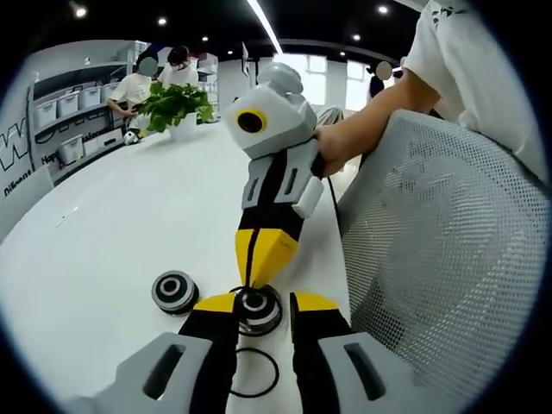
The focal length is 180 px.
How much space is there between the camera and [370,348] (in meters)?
0.047

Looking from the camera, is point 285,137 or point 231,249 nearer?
point 285,137

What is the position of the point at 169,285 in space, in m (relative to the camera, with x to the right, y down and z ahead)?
(-0.093, 0.065, 0.134)

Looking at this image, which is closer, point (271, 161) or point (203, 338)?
point (203, 338)

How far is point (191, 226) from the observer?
235 mm

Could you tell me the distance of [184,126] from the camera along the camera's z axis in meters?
0.699

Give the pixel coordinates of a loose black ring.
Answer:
[251, 372]

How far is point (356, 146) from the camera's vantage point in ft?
0.724

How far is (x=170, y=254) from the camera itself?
0.188m

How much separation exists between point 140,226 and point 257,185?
20.4 cm

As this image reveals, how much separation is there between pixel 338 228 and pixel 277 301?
170 millimetres

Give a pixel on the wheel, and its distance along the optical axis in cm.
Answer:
(256,310), 12.4 cm

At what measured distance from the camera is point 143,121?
0.883 m

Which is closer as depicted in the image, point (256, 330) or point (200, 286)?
point (256, 330)

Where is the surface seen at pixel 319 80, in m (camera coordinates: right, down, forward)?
(1.222, -3.551, 3.925)

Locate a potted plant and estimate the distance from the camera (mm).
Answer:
(176, 104), 604 mm

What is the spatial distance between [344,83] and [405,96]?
516.9 centimetres

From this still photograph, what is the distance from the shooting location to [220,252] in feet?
0.653

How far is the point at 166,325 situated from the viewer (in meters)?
0.117

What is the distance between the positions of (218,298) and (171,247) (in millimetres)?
140
